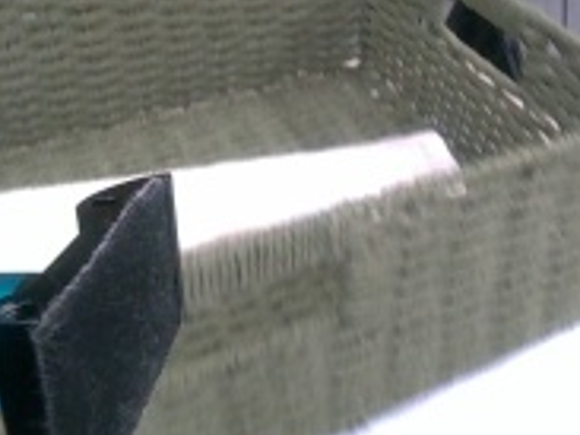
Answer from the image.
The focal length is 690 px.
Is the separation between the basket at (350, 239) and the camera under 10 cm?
no

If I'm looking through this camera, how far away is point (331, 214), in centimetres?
Close to 22.1 cm.

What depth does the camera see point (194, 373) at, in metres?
It's 0.235 m away.

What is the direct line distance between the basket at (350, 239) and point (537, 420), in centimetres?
roughly 13.9 cm

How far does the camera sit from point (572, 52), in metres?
It's about 0.304 m away.

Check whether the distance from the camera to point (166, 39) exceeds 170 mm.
yes

